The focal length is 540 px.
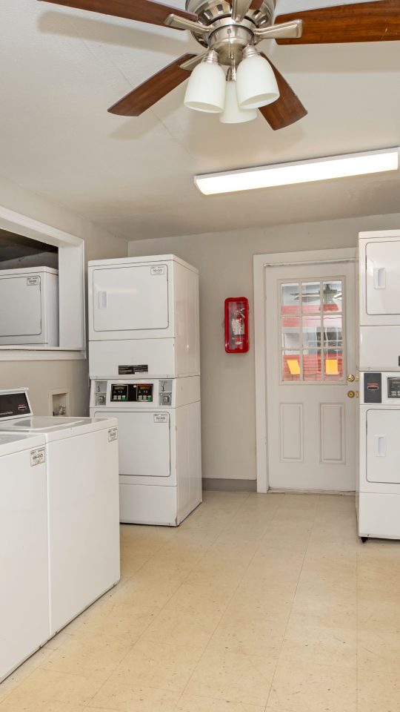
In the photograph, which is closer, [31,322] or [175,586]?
[175,586]

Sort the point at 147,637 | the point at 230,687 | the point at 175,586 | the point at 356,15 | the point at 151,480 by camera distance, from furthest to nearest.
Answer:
the point at 151,480 → the point at 175,586 → the point at 147,637 → the point at 230,687 → the point at 356,15

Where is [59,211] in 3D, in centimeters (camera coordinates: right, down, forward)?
(-107, -110, 409)

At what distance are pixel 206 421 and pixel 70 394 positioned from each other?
141 cm

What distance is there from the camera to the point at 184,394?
166 inches

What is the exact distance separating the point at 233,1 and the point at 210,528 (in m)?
3.33

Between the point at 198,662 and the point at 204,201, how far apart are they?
3078 millimetres

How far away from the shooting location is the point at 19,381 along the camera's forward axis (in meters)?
3.62

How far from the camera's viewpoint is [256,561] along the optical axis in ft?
10.8

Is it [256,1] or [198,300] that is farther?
[198,300]

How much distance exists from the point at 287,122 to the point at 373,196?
2098 millimetres

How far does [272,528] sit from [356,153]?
2.60m

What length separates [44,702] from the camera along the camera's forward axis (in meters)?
1.98

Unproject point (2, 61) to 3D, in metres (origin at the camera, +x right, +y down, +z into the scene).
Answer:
(-0.80, -1.18, 2.17)

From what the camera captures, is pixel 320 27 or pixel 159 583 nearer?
pixel 320 27

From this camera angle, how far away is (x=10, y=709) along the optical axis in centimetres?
195

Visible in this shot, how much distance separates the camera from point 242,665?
219cm

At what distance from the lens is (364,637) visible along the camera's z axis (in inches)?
94.3

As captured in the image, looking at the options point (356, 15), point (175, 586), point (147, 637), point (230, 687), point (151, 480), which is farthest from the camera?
point (151, 480)

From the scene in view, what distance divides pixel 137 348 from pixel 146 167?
1339 millimetres

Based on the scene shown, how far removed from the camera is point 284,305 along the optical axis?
4930 millimetres

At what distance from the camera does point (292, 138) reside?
9.75 ft

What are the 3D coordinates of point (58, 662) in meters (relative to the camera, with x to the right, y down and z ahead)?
(-0.59, 1.27, 2.23)
